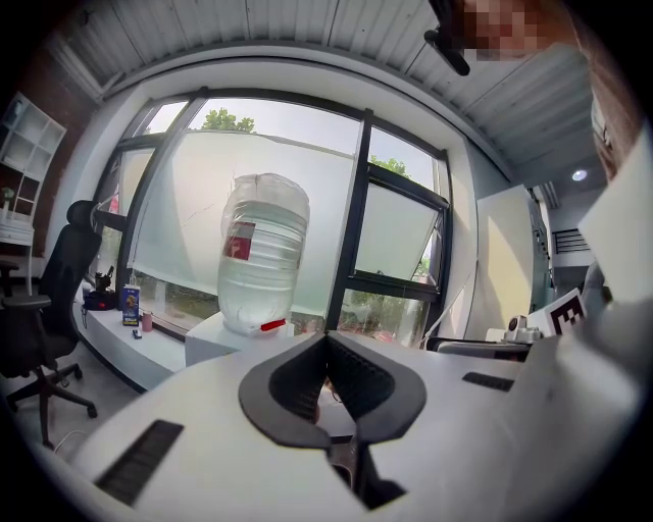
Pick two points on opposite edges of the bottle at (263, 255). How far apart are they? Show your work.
Actual span ≈ 22.9 cm
Endpoints: (222, 247), (300, 262)
Apparent span = √((300 - 222)² + (262 - 247)²) = 79 px
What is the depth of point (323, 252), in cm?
100.4
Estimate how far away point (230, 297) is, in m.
0.362
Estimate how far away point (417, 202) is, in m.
1.184
